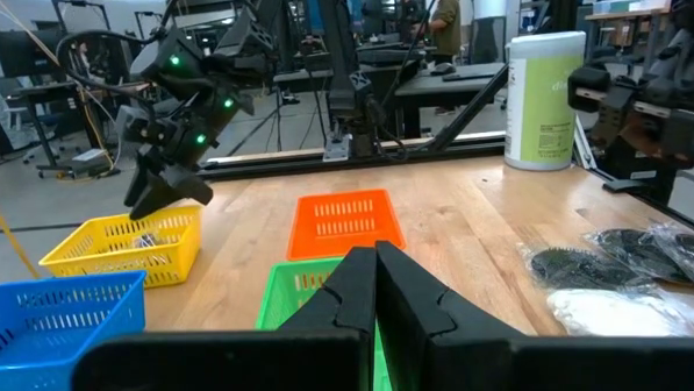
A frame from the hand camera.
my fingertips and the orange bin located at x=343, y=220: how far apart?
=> about 38.0 centimeters
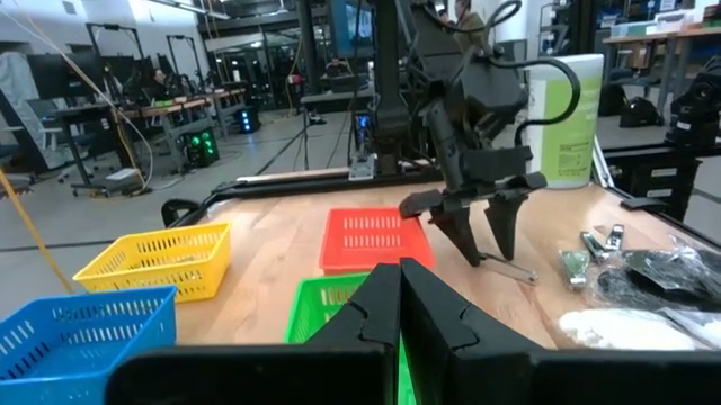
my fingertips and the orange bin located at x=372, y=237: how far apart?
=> about 35.5 centimeters
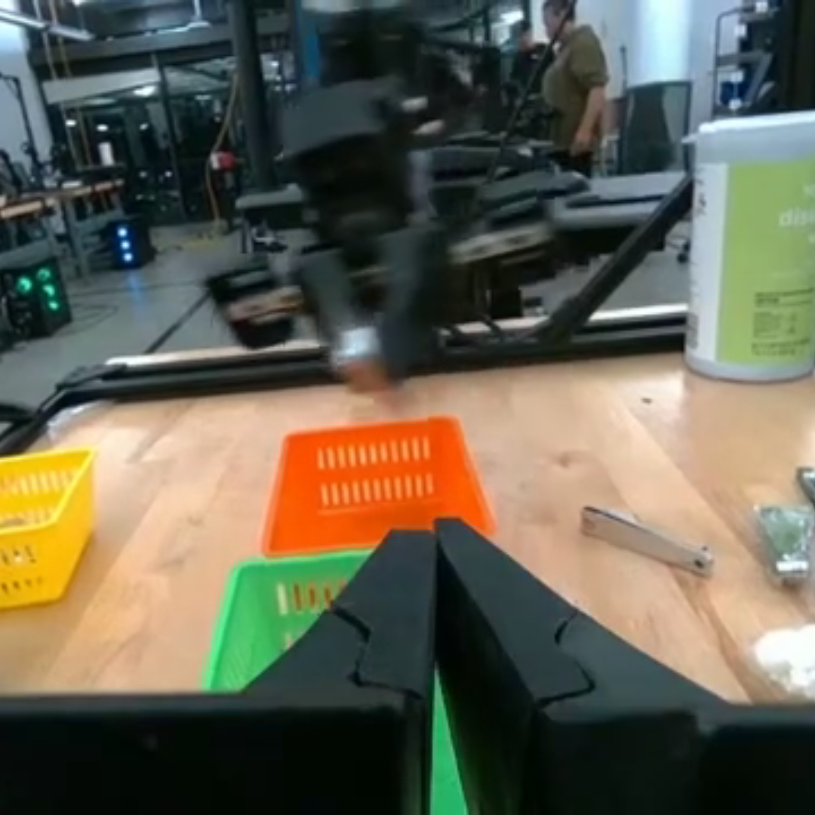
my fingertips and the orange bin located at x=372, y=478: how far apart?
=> about 38.0 centimeters
